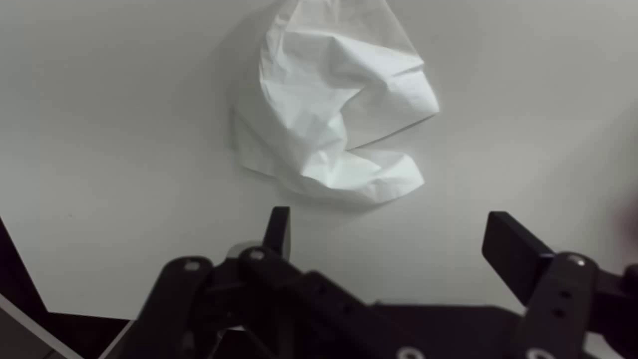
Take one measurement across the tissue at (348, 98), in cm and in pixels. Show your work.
Real size ≈ 17.4 cm
Endpoints: (242, 84), (439, 111)
Apparent size = sqrt((439 - 242)^2 + (111 - 84)^2) = 199 px
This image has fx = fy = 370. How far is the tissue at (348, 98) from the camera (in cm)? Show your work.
Depth = focal length * real size / apparent size = 370 * 17.4 / 199 = 32.4 cm
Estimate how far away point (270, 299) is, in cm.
9.9
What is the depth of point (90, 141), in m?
0.39
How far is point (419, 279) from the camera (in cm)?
39.3
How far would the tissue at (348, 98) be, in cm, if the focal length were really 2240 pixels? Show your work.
Depth = focal length * real size / apparent size = 2240 * 17.4 / 199 = 195.9 cm
